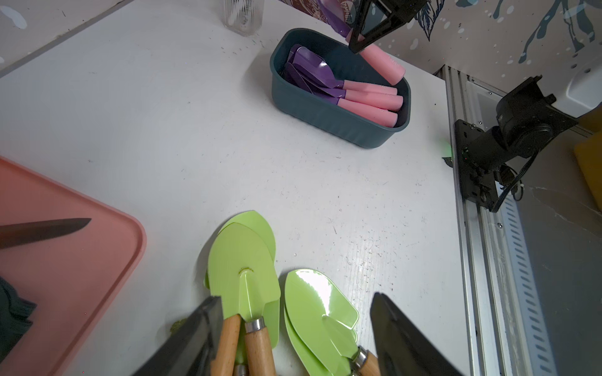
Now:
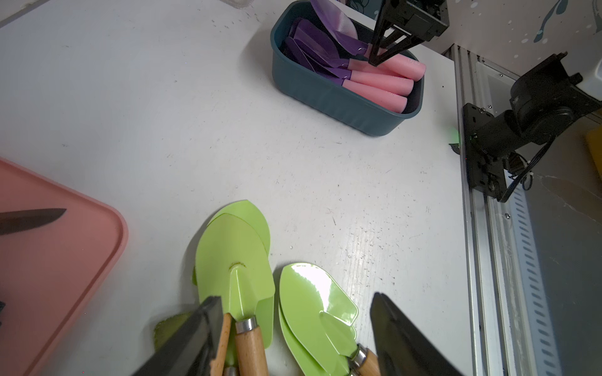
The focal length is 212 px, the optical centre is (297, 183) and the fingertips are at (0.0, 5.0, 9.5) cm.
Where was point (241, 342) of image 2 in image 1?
[250, 341]
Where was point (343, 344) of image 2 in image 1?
[345, 346]
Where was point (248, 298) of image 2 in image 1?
[256, 300]
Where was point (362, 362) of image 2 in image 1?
[363, 363]
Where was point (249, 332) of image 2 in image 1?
[257, 332]
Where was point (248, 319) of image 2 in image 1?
[256, 320]
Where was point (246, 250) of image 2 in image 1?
[254, 256]
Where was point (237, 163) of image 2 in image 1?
[244, 176]
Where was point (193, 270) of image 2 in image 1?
[205, 275]
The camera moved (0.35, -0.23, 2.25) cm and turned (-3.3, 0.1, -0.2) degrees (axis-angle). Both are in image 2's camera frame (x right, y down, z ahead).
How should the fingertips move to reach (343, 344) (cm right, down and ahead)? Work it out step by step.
Same point in image 1: (345, 346)
Lens distortion: small
With the camera's turn undone = (345, 346) rotated by (3.3, -0.1, 0.2) degrees = (342, 327)
Shift in y = 327 - 344 = -17 px
Pixels from centre = 327 - 183 = 144 px
Depth = (focal length × move down - pixels from centre × move ahead) / shift = (212 × (-0.23) - 144 × 2.25) / (-17) = (-48.76 - 324) / (-17) = -372.76 / (-17) = 21.9 cm
Right of the camera ≈ 4.8 cm
Down from the camera ≈ 15.7 cm
Offset = (right, down, depth) - fingertips = (4.8, 15.7, 21.9) - (0.0, 5.0, 9.5) = (4.8, 10.7, 12.4) cm
Between the fingers? no
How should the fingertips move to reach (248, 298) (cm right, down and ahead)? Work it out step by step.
Same point in image 1: (256, 300)
Lens distortion: small
With the camera's turn undone = (256, 300) rotated by (3.3, -0.1, 0.2) degrees = (256, 284)
Shift in y = 284 - 298 = -14 px
Pixels from centre = 284 - 183 = 101 px
Depth = (focal length × move down - pixels from centre × move ahead) / shift = (212 × (-0.23) - 101 × 2.25) / (-14) = (-48.76 - 227.25) / (-14) = -276.01 / (-14) = 19.7 cm
Right of the camera ≈ -4.6 cm
Down from the camera ≈ 10.0 cm
Offset = (right, down, depth) - fingertips = (-4.6, 10.0, 19.7) - (0.0, 5.0, 9.5) = (-4.6, 5.0, 10.2) cm
Between the fingers? no
